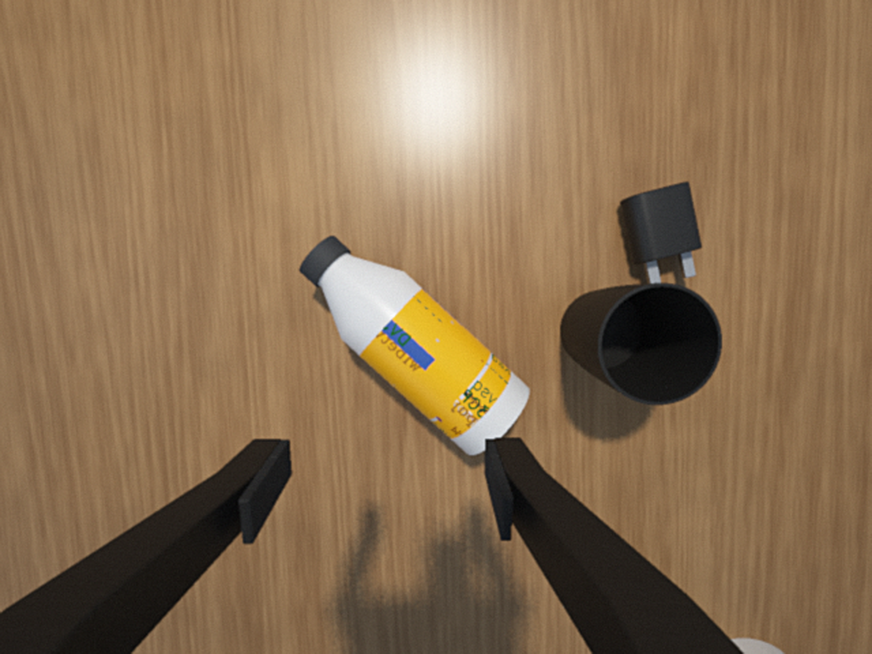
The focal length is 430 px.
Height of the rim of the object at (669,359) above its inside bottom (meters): 0.074 m
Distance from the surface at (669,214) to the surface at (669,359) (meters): 0.087 m
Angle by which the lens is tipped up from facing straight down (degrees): 5°
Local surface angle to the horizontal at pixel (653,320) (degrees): 86°
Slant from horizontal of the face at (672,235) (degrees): 0°
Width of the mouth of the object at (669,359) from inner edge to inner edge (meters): 0.056 m
